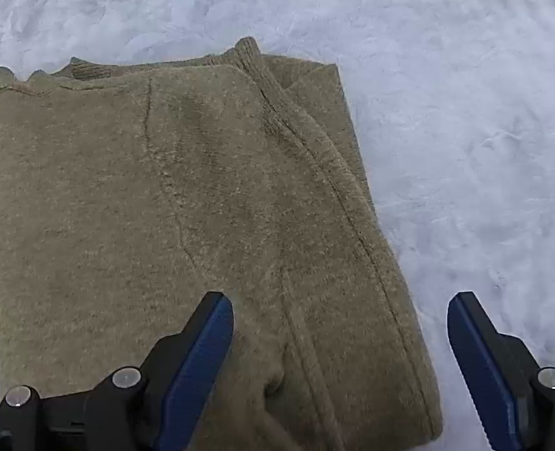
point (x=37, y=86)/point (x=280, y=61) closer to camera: Point (x=37, y=86)
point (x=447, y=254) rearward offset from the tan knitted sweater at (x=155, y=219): 5 cm
